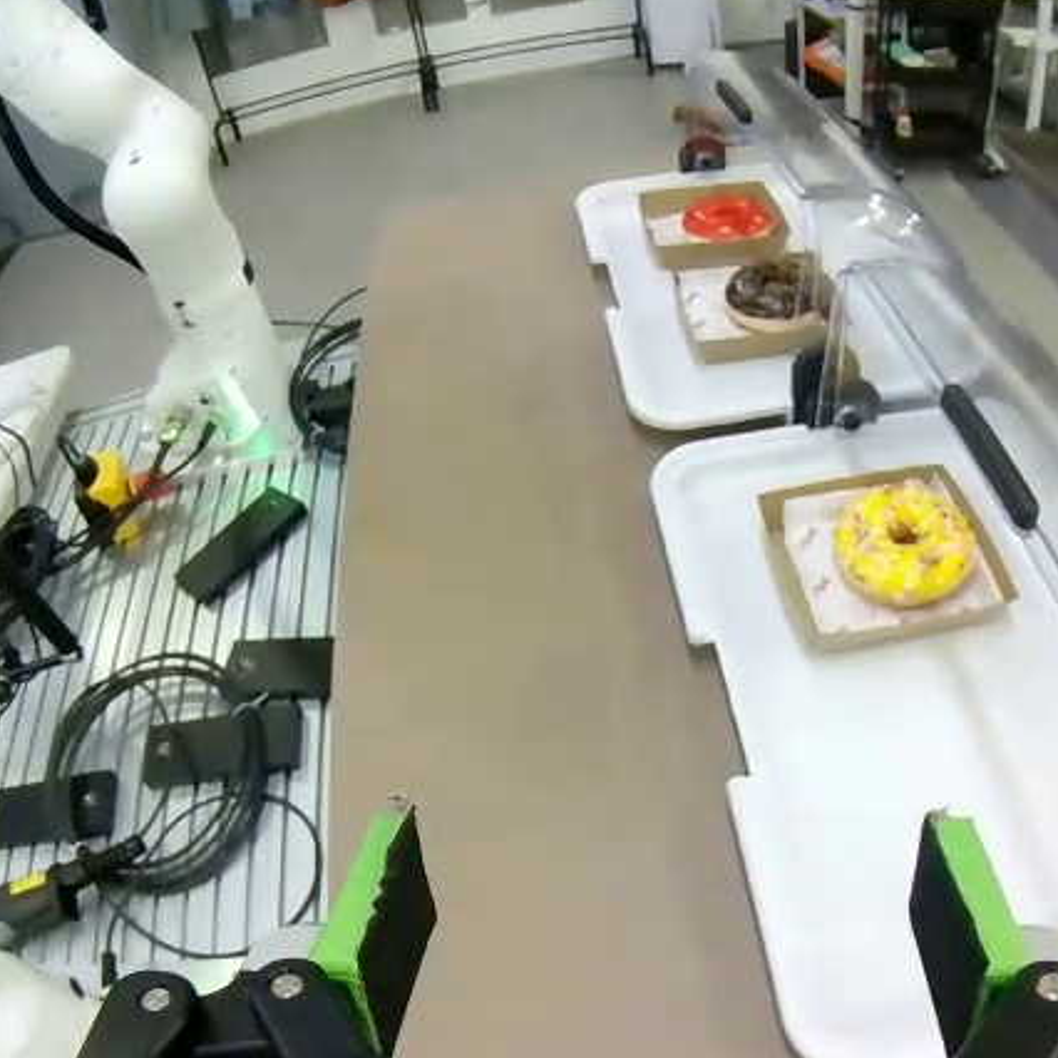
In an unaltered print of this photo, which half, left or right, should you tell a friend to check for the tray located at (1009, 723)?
right
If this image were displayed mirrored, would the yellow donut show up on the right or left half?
left
